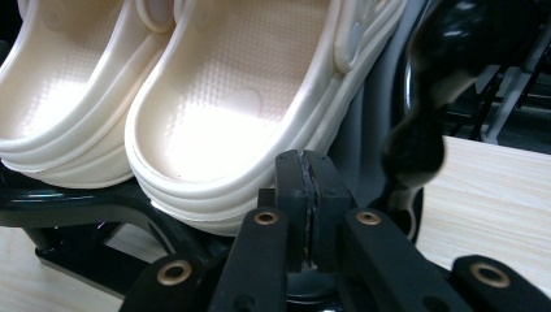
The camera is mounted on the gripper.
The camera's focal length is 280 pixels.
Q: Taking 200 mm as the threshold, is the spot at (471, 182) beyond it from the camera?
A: yes
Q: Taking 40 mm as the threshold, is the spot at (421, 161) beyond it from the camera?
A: yes
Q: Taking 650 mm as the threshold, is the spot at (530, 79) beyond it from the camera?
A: yes
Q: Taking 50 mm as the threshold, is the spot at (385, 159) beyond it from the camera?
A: yes
